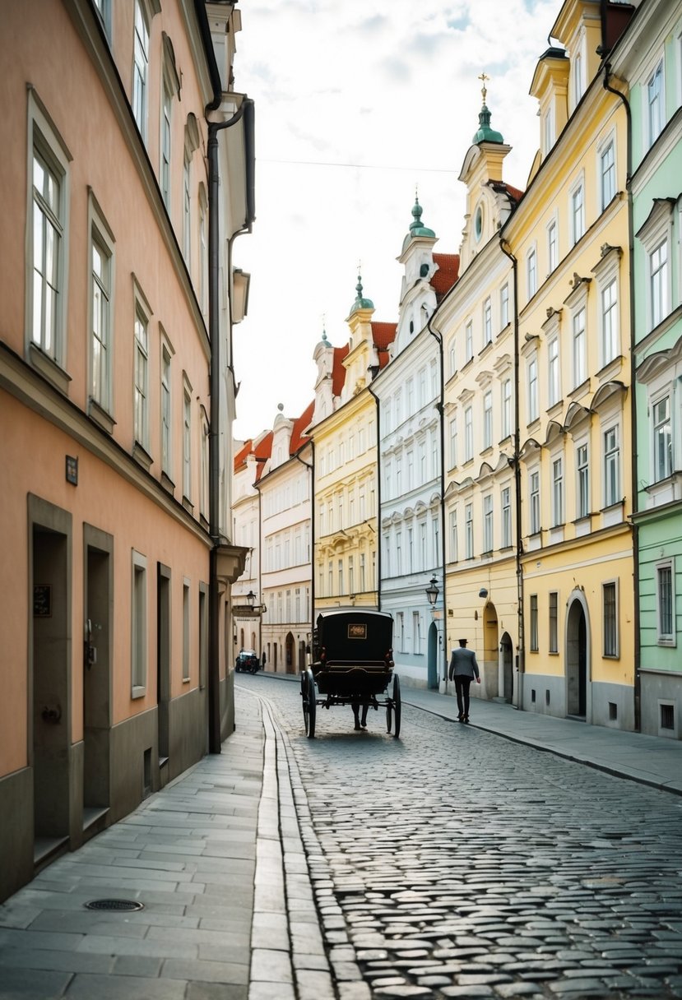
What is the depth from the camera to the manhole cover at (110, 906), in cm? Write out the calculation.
Edge pixels: (84, 905), (143, 905)
Actual size parallel to the image plane ≈ 34.3 cm
Size in the image = 143 − 84 = 59 px
Focal length ≈ 1210 px
Depth = focal length × actual size ÷ size in the image = 1210 × 34.3 ÷ 59 = 703.4 cm
